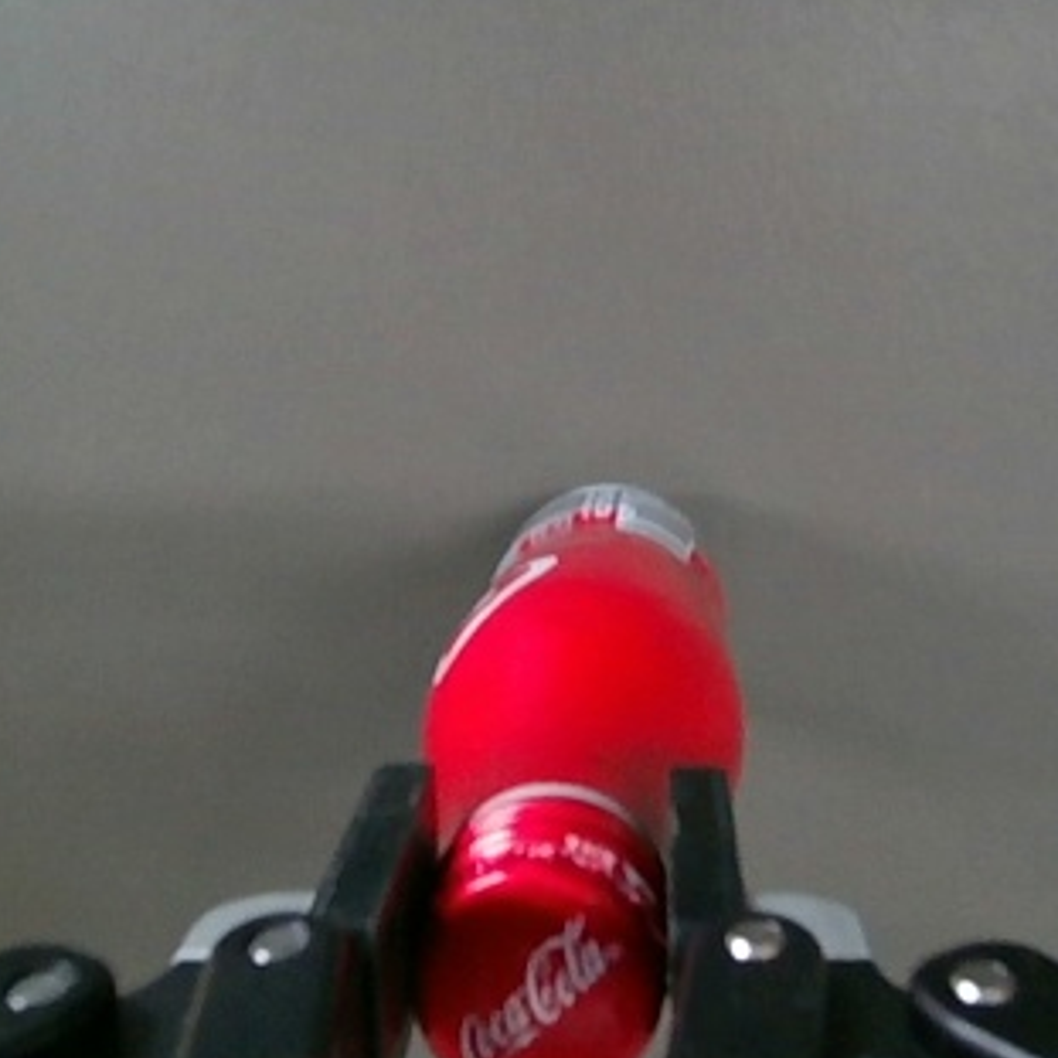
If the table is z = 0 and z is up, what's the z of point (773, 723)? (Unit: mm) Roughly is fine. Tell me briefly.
It's 0 millimetres up.
